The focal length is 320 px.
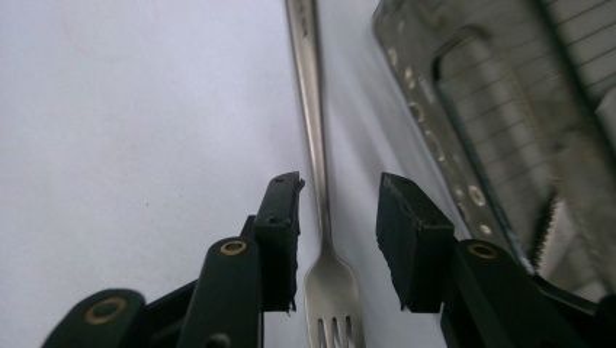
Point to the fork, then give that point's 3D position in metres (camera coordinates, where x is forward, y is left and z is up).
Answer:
[313,109], at (0.132, -0.002, 0.027)

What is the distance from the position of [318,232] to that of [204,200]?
0.05m

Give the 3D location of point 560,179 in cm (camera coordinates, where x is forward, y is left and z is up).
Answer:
(13.9, -11.2, -0.2)

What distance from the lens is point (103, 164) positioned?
0.433ft

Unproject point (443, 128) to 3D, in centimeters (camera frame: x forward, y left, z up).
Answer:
(11.5, -4.9, 1.7)

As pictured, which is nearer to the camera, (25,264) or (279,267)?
(279,267)

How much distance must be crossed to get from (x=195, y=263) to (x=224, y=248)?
75mm

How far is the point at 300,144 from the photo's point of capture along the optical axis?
134mm

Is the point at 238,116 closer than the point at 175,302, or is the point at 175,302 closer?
the point at 175,302

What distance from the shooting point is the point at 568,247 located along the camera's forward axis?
13.7cm

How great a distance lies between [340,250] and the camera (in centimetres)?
13.6

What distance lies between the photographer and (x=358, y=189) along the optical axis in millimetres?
137

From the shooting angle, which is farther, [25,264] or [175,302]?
[25,264]

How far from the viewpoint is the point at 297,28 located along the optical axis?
13.2cm

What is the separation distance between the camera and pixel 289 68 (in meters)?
0.14

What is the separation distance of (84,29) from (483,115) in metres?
0.17

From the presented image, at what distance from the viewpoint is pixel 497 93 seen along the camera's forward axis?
0.14m
